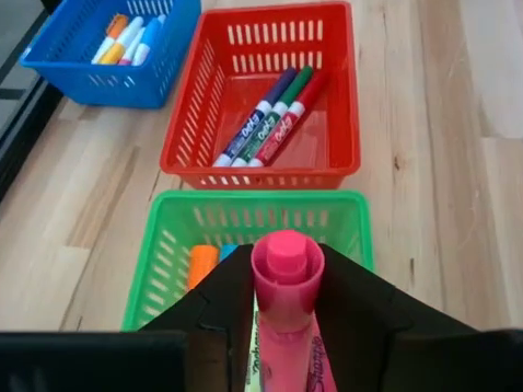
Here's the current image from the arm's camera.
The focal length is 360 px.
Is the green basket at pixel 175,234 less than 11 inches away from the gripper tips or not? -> yes
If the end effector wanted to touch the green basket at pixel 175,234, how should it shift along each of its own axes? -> left 2.2 inches / down 1.3 inches / forward 3.5 inches
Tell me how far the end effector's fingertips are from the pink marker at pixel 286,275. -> 0.8 inches
